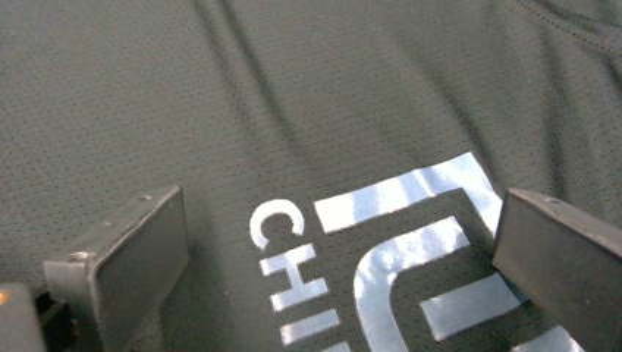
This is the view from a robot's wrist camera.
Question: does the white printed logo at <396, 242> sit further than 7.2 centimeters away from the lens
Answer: yes

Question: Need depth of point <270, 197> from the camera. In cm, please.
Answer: 10.2 centimeters

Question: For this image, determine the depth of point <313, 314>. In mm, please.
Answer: 86 millimeters

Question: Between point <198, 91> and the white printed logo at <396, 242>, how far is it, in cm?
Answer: 9.0 centimeters

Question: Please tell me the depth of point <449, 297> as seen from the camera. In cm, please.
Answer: 8.8 centimeters

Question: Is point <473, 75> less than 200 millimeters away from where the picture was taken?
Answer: yes

